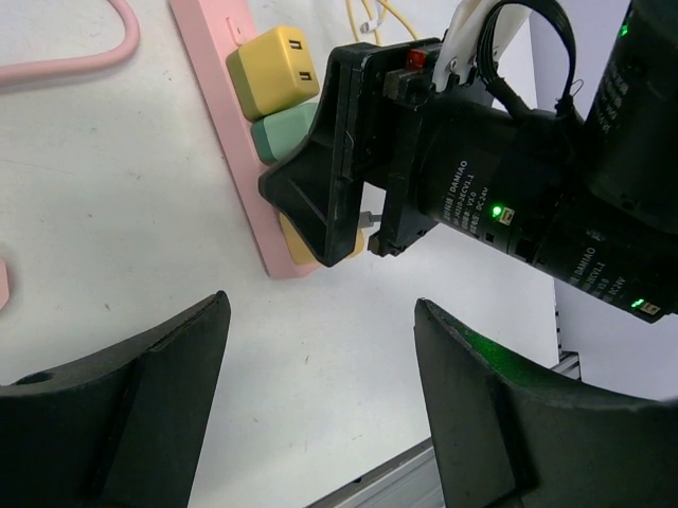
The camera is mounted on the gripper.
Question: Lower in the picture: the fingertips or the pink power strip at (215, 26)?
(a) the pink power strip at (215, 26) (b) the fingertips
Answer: (b)

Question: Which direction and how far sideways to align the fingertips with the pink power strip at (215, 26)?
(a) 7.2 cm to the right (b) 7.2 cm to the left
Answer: (b)

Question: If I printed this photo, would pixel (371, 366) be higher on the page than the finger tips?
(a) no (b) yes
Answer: (a)

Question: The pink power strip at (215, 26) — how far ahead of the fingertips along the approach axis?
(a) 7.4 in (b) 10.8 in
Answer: (a)

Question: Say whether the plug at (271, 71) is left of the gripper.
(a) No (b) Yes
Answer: (b)

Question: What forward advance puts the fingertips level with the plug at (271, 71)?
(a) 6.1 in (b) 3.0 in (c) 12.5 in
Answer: (a)

